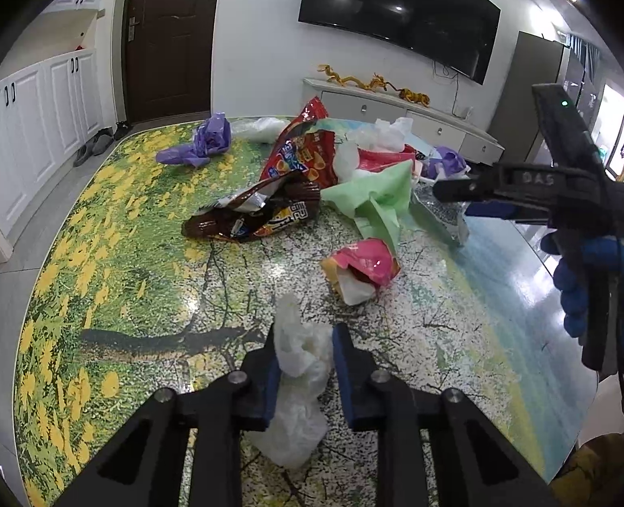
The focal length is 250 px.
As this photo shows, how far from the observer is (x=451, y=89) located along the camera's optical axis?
4.802ft

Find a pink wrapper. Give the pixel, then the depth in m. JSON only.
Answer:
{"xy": [365, 264], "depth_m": 0.134}

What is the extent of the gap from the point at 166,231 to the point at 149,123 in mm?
2262

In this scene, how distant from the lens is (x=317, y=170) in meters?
0.221

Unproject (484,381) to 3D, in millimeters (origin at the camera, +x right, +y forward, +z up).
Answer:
(118, 120, -85)

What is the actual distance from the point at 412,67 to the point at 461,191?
6.155 feet

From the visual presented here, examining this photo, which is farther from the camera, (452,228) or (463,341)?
(452,228)

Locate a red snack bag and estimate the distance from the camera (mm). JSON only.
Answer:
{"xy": [303, 156], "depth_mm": 214}

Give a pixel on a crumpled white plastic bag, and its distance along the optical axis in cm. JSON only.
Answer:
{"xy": [301, 421], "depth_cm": 8.8}

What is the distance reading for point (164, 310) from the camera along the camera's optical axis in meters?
0.128

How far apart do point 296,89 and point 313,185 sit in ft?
5.259

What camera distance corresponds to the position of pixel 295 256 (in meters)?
0.172

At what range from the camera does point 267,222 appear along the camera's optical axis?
17.4 centimetres

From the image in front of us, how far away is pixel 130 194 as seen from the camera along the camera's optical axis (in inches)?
7.86

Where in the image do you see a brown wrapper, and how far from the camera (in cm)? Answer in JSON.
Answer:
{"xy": [257, 216], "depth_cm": 16.7}

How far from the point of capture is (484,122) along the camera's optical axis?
1.720 metres

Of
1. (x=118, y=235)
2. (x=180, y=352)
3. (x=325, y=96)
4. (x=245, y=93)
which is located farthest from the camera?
(x=245, y=93)

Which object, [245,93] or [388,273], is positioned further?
[245,93]

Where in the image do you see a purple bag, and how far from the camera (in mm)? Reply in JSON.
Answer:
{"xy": [204, 142], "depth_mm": 239}

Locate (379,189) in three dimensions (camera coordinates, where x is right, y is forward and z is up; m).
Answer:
(0.049, 0.171, 0.047)

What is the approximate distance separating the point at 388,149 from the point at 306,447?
277 millimetres

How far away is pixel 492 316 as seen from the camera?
160mm
